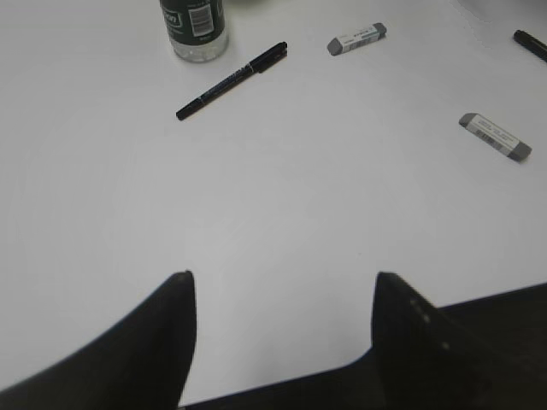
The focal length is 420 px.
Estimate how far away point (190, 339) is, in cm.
11.3
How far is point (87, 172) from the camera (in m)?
0.384
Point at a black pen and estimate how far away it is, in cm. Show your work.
Pixel: (276, 53)
Opposite edges: (179, 118), (286, 47)
Span in pixels = √((286 − 179)² + (118 − 47)²) = 128 px
True span ≈ 13.7 cm
Depth = focal length × true span ÷ span in pixels = 420 × 13.7 ÷ 128 = 45.0 cm
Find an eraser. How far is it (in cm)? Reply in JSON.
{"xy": [494, 136], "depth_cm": 39.2}
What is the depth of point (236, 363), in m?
0.310
